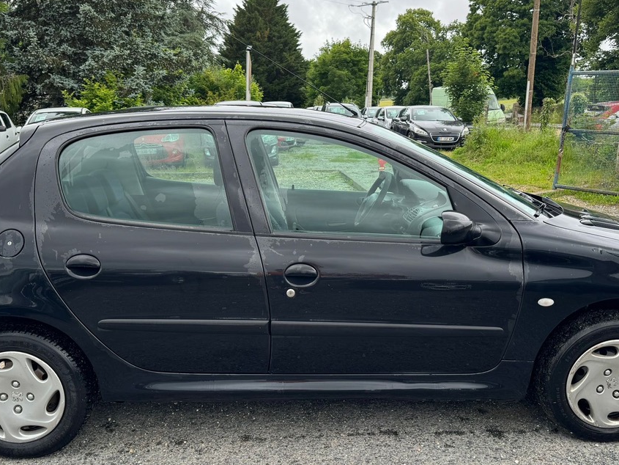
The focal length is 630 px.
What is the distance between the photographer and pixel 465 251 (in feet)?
9.63

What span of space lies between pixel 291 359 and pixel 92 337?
937 millimetres

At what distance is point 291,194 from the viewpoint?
3080mm

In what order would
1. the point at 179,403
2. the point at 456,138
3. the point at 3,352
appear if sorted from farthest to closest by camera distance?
the point at 456,138 → the point at 179,403 → the point at 3,352

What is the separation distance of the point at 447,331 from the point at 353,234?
64 centimetres

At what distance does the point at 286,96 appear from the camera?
6348 centimetres

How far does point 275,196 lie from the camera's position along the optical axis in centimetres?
301

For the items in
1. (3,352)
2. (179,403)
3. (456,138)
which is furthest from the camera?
(456,138)

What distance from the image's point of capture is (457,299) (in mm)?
2933

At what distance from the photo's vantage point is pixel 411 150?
3.09 meters

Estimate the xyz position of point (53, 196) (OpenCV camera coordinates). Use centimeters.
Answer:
(-120, -17, 295)

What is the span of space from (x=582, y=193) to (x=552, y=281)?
9029 mm

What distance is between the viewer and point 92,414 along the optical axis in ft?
11.3

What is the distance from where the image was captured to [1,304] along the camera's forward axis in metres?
2.85

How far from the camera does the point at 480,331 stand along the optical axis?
297 centimetres

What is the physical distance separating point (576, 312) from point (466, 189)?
0.81m

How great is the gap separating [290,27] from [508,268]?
208ft

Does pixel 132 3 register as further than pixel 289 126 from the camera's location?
Yes

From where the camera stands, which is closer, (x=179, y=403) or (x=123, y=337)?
(x=123, y=337)

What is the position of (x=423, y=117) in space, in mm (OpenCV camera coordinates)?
(4323, -4330, 23766)

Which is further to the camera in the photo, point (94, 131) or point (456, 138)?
point (456, 138)

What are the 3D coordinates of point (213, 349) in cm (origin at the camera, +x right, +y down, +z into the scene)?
(-46, 56, 297)

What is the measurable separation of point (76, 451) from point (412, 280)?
1840 mm
